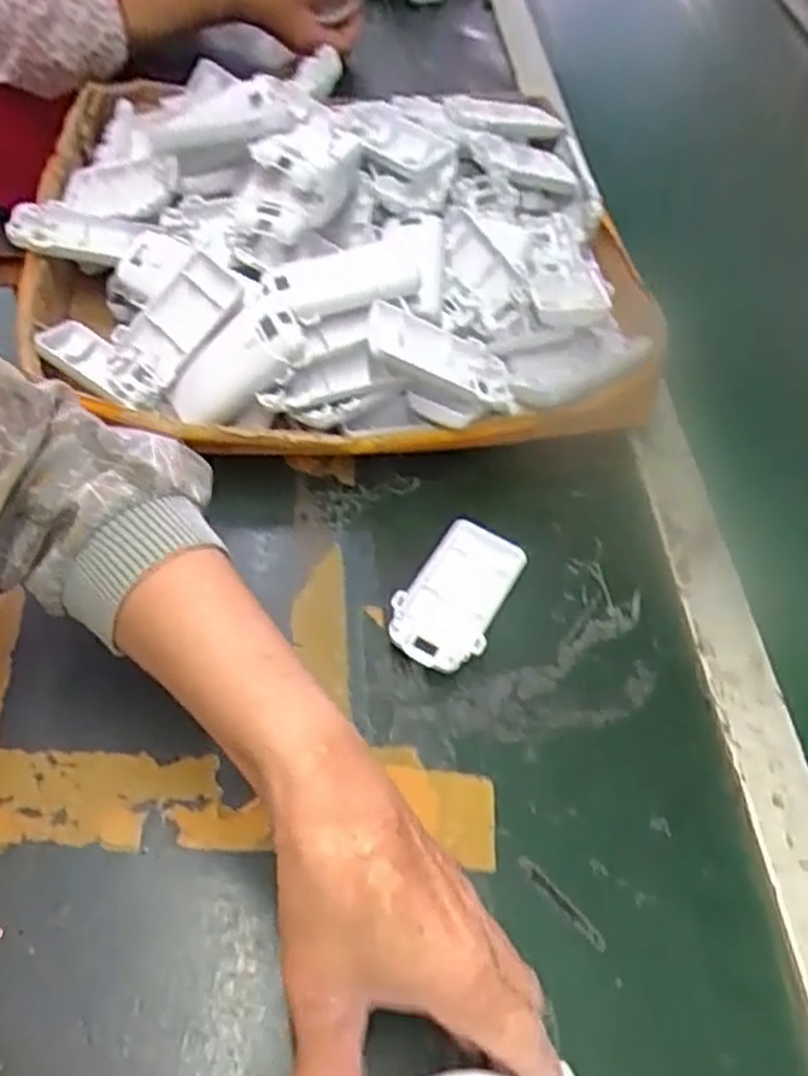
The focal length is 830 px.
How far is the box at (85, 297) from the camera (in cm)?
57.8
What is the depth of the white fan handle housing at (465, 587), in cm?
47.0
